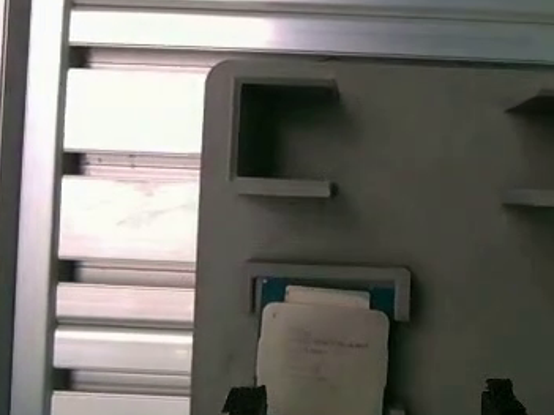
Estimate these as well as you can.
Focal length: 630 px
(1) For this image, determine the depth of point (x=354, y=344). In centimetres, please. Just the number.
Solution: 21.0
(2) Find the distance between the cpu at (x=322, y=366) and the camera. In centimetres, please. Just the number.
Solution: 21.1
(3) How far is point (x=311, y=175) from where the picture was taken in centimetres? Just the number.
Solution: 22.4
(4) i need the depth for point (x=493, y=243)
In centimetres, please. Just the number.
Solution: 21.9
(5) Estimate the camera's range to point (x=179, y=396). In centimetres, please. Just the number.
Solution: 23.9
